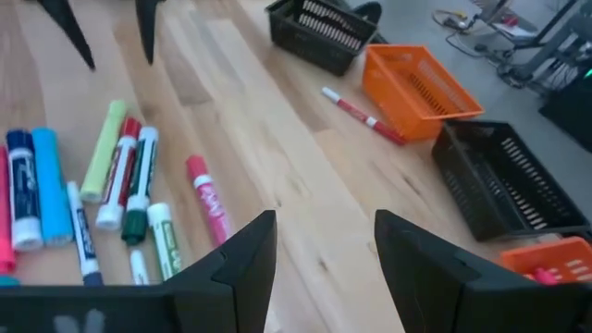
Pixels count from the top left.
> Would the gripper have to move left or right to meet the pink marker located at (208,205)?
To grasp the pink marker located at (208,205), the jaws have to slide left.
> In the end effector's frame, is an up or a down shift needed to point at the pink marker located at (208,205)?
In the gripper's own frame, pointing straight at the pink marker located at (208,205) requires the gripper to move down.
